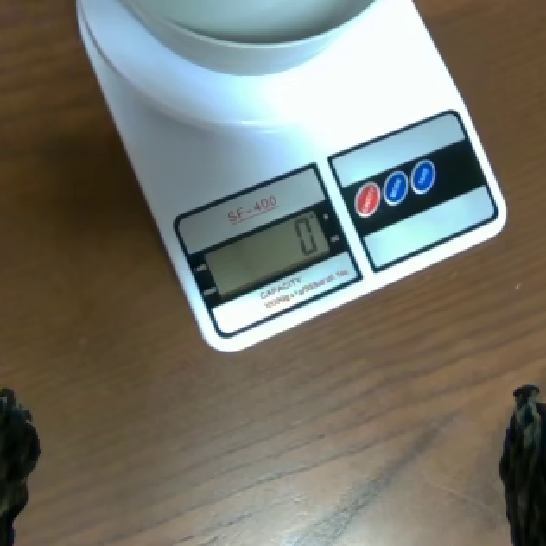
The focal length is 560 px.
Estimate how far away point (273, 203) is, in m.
0.24
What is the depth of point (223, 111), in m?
0.24
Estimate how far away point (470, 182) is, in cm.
25.9
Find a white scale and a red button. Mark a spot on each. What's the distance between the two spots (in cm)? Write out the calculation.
White scale: at (313, 171), depth ≈ 24.7 cm
Red button: at (367, 201), depth ≈ 25.0 cm
Offset across the image ≈ 2.7 cm
Depth offset = 25.0 − 24.7 = 0.3 cm
Total distance = √(offset across the image² + depth offset²) = √(2.7² + 0.3²) = 2.7 cm
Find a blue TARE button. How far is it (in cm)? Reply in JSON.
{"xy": [425, 168], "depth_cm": 25.6}
